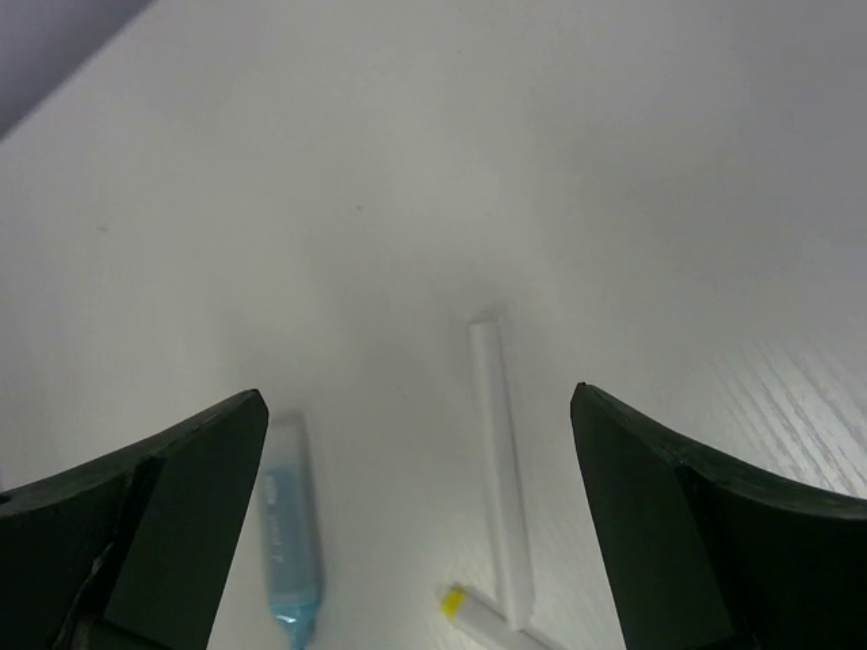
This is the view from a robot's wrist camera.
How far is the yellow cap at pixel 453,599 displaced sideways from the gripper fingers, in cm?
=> Around 1.2 cm right.
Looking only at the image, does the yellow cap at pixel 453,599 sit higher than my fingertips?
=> No.
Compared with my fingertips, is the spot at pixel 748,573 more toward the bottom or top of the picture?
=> The spot at pixel 748,573 is closer to the bottom edge than the fingertips.
